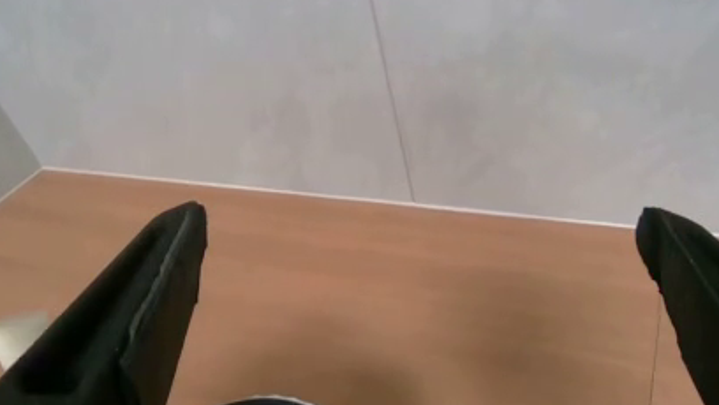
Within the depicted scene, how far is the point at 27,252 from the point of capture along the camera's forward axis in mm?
958

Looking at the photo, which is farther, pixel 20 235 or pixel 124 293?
pixel 20 235

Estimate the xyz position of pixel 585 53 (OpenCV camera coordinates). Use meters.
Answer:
(0.214, -0.140, 0.542)

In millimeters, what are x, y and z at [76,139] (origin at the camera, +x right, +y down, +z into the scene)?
(-510, -112, 1072)

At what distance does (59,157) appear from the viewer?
1.14 metres

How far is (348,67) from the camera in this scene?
0.69 m

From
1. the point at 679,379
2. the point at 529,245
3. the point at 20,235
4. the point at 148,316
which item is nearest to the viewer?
the point at 148,316

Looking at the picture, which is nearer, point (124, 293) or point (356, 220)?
point (124, 293)

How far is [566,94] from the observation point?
0.58 m

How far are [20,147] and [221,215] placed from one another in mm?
485

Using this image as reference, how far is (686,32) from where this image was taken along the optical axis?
0.49 metres

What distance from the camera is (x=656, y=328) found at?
537 millimetres

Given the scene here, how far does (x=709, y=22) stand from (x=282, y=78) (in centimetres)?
47.1

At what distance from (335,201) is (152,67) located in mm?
323

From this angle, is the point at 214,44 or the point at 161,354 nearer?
the point at 161,354

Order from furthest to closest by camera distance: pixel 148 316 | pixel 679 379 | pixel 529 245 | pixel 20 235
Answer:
1. pixel 20 235
2. pixel 529 245
3. pixel 679 379
4. pixel 148 316

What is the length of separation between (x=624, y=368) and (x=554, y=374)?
63 millimetres

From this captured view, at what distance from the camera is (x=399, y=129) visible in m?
0.71

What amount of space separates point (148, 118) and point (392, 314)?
1.748 feet

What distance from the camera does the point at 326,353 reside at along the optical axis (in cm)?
62.1

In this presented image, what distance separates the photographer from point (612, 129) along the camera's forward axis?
0.58 meters

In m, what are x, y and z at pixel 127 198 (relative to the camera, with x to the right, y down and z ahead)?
(-0.394, -0.006, 1.003)

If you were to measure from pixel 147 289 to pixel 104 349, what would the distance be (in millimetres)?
14
